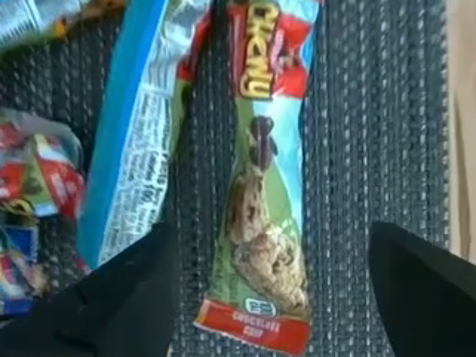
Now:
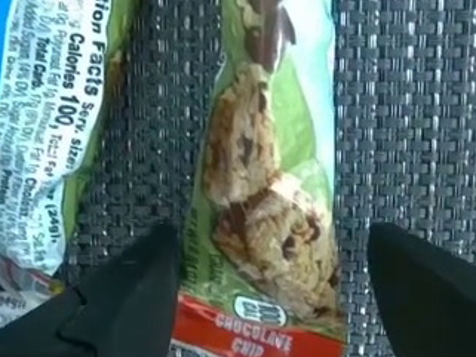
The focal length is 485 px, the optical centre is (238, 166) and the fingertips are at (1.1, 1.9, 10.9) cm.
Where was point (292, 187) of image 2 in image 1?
[277, 232]
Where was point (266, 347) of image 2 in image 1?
[264, 330]
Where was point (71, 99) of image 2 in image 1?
[150, 187]
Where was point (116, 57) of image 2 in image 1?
[171, 159]
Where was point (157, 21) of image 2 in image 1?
[194, 134]
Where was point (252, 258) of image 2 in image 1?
[255, 274]
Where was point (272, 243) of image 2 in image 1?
[266, 265]
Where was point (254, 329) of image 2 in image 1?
[256, 320]
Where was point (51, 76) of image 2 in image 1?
[138, 174]
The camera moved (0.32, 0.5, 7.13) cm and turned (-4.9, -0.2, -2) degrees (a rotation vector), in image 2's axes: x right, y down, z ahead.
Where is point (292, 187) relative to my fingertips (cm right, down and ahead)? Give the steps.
Match in image 1: (277, 232)
Lens distortion: small
With the camera's turn undone = (277, 232) rotated by (4.9, 0.2, 2) degrees = (277, 191)
Shift in x = 277 - 292 = -15 px
Pixels from centre = 277 - 238 = 39 px
Depth = (focal length * move right - pixels from centre * move ahead) / shift = (485 * 0.32 - 39 * 7.13) / (-15) = (155.2 - 278.07) / (-15) = -122.87 / (-15) = 8.2 cm
Right of the camera = (x - centre x) * depth / focal length = (292 - 238) * 8.2 / 485 = 0.9 cm
Down from the camera = (y - centre y) * depth / focal length = (187 - 166) * 8.2 / 485 = 0.4 cm
From the fingertips = (right, down, depth) - fingertips = (0.9, 0.4, 8.2) - (1.1, 1.9, 10.9) = (-0.2, -1.5, -2.7) cm
Would the fingertips close on that exact spot? no
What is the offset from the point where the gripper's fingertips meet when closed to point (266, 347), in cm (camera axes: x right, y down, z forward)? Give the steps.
Match in image 1: (264, 330)
Lens distortion: small
With the camera's turn undone = (264, 330) rotated by (4.9, 0.2, 2) degrees = (260, 286)
Shift in y = 286 - 347 = -61 px
Pixels from centre = 286 - 166 = 120 px
Depth = (focal length * move down - pixels from centre * move ahead) / shift = (485 * 0.5 - 120 * 7.13) / (-61) = (242.5 - 855.6) / (-61) = -613.1 / (-61) = 10.1 cm
Right of the camera = (x - centre x) * depth / focal length = (266 - 238) * 10.1 / 485 = 0.6 cm
Down from the camera = (y - centre y) * depth / focal length = (347 - 166) * 10.1 / 485 = 3.8 cm
From the fingertips = (right, down, depth) - fingertips = (0.6, 3.8, 10.1) - (1.1, 1.9, 10.9) = (-0.5, 1.9, -0.8) cm
Would the fingertips close on that exact spot? maybe
